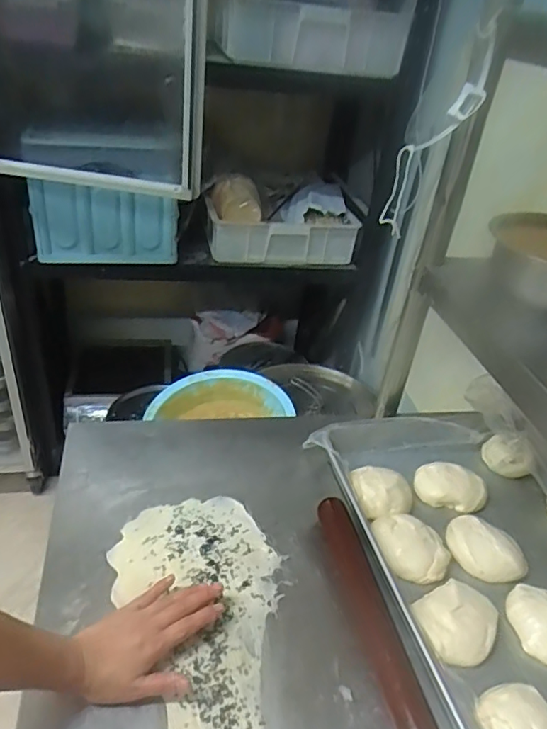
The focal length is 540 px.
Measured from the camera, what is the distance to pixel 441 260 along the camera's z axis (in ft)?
2.473

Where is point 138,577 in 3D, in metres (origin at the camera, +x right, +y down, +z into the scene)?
(-0.160, 0.253, 0.627)

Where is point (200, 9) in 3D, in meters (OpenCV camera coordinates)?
(-0.128, -0.620, 0.979)

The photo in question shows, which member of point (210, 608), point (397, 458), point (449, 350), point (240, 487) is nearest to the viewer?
point (210, 608)

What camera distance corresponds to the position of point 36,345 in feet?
5.600

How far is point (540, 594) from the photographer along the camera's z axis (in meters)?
0.639

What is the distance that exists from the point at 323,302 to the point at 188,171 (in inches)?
34.85

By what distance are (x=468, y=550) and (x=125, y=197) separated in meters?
1.010

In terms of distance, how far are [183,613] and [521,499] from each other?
21.28 inches

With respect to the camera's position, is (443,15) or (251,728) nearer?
(251,728)

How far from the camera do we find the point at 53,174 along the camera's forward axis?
1189 millimetres

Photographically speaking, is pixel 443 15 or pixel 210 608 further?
pixel 443 15

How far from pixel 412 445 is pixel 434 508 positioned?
0.377 ft

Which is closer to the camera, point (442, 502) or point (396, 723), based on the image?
point (396, 723)

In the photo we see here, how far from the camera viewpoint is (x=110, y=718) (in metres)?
0.501

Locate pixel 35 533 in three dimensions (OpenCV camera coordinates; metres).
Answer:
(-0.818, 0.583, 1.815)

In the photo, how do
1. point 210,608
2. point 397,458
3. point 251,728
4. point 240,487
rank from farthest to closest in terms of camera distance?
1. point 240,487
2. point 397,458
3. point 210,608
4. point 251,728

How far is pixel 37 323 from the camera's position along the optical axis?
163.3cm

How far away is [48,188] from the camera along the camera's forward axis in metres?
1.232

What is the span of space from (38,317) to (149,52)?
79.1 cm

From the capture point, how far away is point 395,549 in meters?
0.679

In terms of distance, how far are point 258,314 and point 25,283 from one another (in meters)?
0.874

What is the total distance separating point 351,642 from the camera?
588 mm
